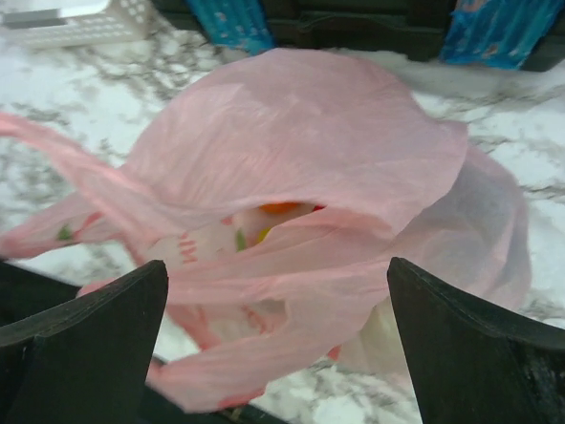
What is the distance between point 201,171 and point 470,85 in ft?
1.015

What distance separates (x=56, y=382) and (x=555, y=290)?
410 millimetres

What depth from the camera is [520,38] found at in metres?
0.277

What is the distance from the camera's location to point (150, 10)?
485mm

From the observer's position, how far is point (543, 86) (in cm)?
36.6

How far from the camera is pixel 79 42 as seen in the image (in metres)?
0.497

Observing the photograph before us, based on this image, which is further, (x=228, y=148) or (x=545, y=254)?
(x=545, y=254)

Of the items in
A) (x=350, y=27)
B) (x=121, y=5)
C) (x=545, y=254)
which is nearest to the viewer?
(x=350, y=27)

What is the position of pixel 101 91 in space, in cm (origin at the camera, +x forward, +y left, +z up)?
(49.4, 23.5, 15.8)

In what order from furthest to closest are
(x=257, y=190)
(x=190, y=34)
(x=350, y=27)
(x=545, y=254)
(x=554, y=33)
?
(x=190, y=34), (x=545, y=254), (x=350, y=27), (x=554, y=33), (x=257, y=190)

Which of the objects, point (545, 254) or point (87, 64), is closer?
point (545, 254)

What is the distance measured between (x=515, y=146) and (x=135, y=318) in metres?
0.388

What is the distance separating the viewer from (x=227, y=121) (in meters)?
0.239

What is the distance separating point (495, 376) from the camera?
0.070m

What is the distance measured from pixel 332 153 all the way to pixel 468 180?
145 millimetres

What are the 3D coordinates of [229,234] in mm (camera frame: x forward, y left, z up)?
(383, 53, -23)

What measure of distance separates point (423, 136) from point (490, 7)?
0.112m

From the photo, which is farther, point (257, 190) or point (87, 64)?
point (87, 64)

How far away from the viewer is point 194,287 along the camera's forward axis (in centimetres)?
23.0

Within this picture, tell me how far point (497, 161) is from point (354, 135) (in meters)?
0.199

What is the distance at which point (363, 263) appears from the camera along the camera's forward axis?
252 mm

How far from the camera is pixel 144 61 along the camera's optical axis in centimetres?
48.2

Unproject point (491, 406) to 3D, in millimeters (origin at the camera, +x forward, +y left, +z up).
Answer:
(71, -41, -38)
